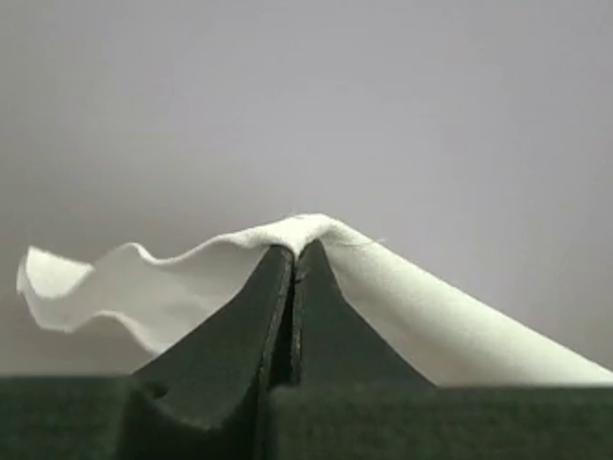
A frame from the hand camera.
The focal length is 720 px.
Relative to the camera, the spot at pixel (332, 35) sits at a depth of 51.5 cm.
Relative to the camera, the spot at pixel (356, 227) sits at a depth of 63.2 cm.
Relative to the camera, the spot at pixel (496, 416) sits at a depth of 3.3 cm.
Relative to the camera, the spot at pixel (148, 179) sits at a depth of 57.4 cm.
